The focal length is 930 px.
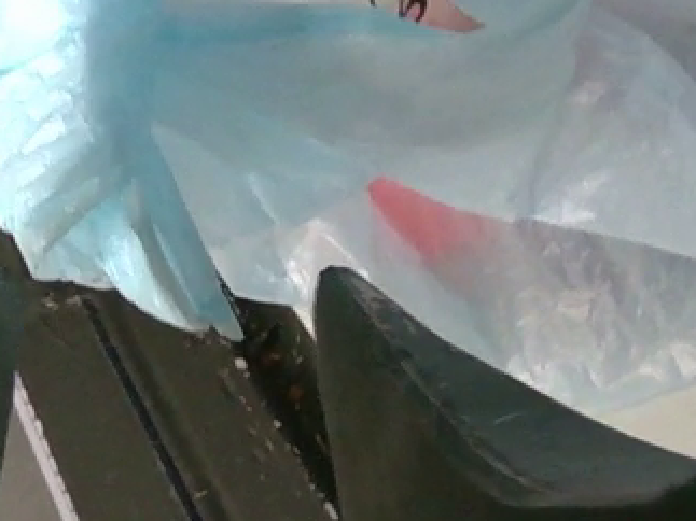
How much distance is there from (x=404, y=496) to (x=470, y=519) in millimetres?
21

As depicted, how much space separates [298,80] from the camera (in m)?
0.17

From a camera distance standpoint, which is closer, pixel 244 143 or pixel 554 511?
pixel 554 511

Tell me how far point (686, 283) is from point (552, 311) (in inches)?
1.69

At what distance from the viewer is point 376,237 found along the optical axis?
326 millimetres

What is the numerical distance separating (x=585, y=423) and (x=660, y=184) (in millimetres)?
159

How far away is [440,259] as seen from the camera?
0.33 m

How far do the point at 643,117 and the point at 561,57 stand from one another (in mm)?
63

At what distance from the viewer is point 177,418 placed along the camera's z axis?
0.43 meters

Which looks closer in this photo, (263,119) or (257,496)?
(263,119)

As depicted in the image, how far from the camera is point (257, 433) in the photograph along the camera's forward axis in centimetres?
41.6

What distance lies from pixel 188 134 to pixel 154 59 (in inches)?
1.05

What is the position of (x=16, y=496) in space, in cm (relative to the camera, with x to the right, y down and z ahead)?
(-17.3, 12.4, 47.3)

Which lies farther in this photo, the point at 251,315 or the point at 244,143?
the point at 251,315

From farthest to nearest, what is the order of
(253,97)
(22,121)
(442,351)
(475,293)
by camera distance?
(475,293) → (253,97) → (22,121) → (442,351)

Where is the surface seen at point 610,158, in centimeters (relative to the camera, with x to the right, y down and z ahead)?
(6.0, -2.5, 23.1)

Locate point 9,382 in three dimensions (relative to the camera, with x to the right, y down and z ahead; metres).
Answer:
(-0.051, 0.019, 0.135)

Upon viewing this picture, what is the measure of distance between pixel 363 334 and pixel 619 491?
2.13 inches

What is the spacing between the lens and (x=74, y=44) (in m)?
0.14

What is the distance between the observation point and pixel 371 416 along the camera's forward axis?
4.46 inches

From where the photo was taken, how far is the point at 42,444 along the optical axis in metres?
0.47

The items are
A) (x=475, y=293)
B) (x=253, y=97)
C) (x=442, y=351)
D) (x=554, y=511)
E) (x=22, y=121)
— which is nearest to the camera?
(x=554, y=511)

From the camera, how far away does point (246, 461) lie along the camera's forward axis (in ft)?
1.36
